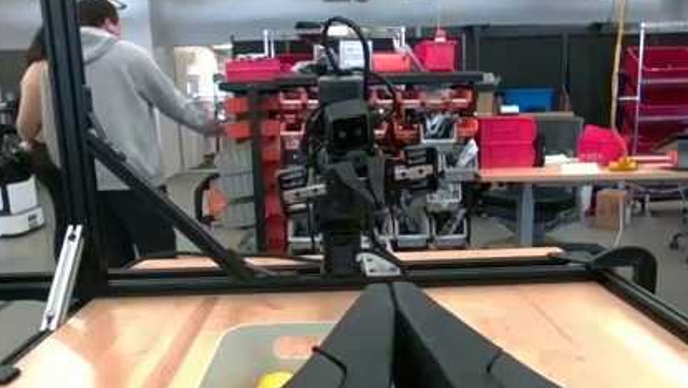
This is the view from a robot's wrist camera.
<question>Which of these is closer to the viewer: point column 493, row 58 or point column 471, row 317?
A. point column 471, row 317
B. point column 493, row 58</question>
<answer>A</answer>
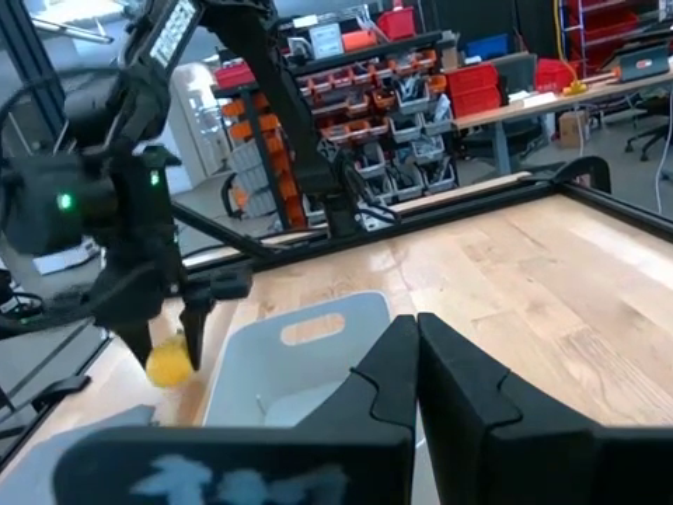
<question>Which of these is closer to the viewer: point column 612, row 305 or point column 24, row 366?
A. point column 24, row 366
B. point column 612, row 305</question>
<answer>B</answer>
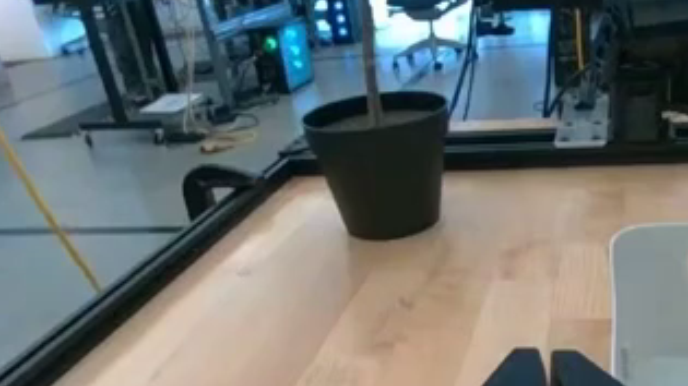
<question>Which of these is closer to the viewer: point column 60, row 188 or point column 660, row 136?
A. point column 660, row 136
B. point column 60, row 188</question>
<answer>A</answer>
